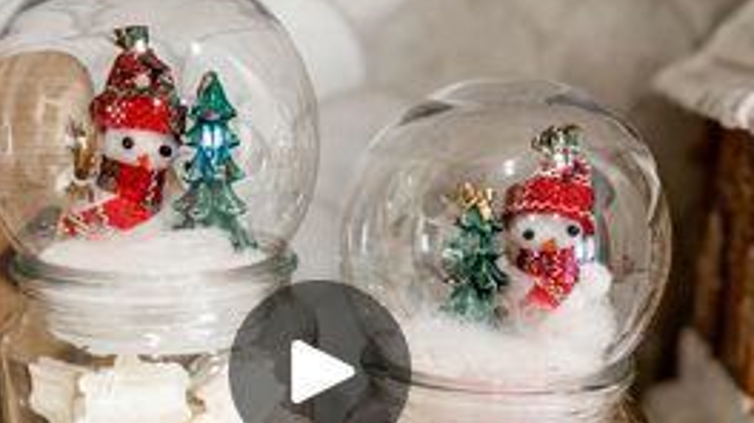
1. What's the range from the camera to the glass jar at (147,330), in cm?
66.5cm
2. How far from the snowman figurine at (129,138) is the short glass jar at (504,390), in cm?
14.5cm
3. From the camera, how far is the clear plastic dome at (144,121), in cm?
66.6cm
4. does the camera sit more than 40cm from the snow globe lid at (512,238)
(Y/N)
Y
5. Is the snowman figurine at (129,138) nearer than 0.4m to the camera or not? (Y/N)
N
